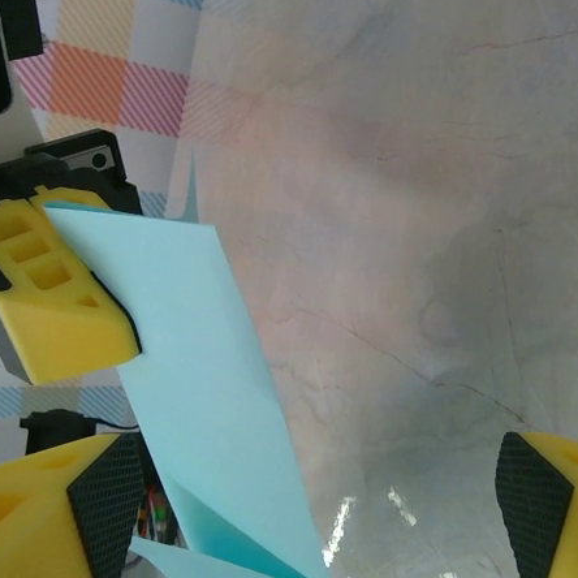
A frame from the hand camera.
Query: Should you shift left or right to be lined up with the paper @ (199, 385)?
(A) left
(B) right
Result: (A)
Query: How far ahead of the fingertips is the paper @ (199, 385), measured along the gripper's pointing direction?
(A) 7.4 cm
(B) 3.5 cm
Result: (B)
